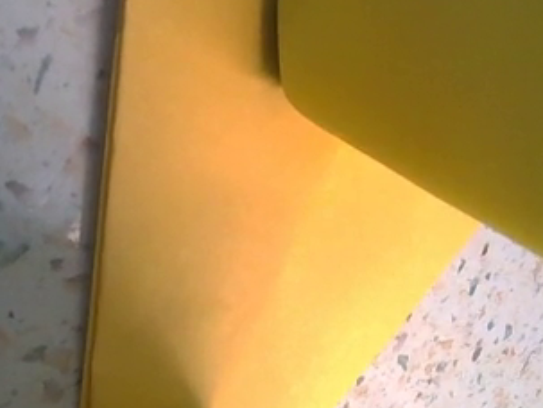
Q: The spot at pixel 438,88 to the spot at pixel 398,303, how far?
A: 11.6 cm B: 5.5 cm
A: B
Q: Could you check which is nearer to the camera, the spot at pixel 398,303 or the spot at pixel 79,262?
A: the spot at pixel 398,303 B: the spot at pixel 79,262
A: B
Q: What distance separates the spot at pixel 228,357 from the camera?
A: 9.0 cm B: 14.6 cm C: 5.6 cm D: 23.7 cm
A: A
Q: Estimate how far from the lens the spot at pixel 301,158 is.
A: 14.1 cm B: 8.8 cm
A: B
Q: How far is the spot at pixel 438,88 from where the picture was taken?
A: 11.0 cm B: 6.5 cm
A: B
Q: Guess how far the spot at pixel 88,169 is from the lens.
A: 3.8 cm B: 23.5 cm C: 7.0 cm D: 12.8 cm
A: C
